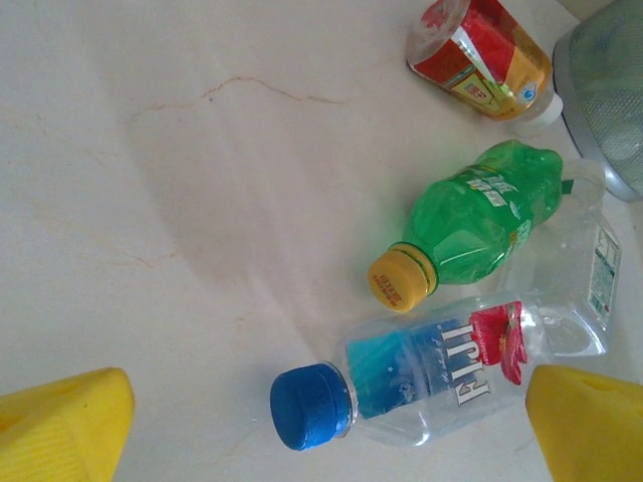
In a horizontally flipped print of this photo, which half, left or right, should you tell a friend to check for the green bottle at (472, 226)?
(A) right (B) left
(B)
If a background remover erased everything farther away than the nearer of the red-and-gold bottle at (482, 55) and the blue-capped bottle at (433, 372), would the red-and-gold bottle at (482, 55) be erased?
(A) yes (B) no
(A)
